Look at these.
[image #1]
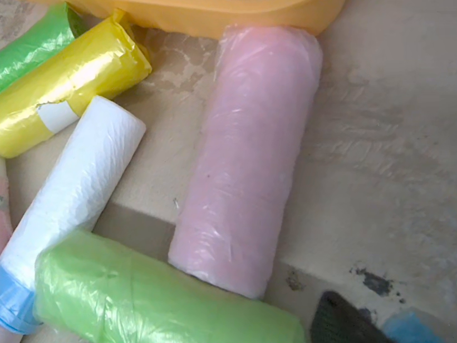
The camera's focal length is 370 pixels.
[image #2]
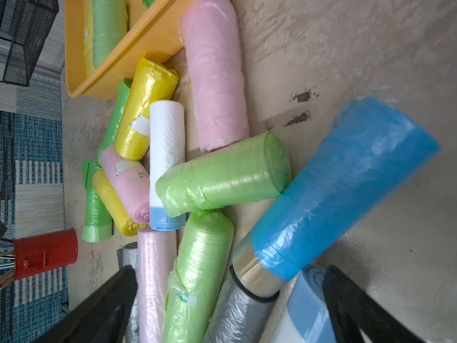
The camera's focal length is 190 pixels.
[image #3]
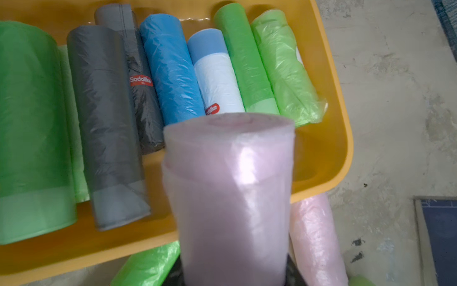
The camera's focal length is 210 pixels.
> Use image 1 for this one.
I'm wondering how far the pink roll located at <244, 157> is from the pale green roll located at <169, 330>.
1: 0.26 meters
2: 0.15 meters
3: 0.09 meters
3
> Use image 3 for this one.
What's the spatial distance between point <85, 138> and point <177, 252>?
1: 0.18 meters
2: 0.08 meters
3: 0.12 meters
3
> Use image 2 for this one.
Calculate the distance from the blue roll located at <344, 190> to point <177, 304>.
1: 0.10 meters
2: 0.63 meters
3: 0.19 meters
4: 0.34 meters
3
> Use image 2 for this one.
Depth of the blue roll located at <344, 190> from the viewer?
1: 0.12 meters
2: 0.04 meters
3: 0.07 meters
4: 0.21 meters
1
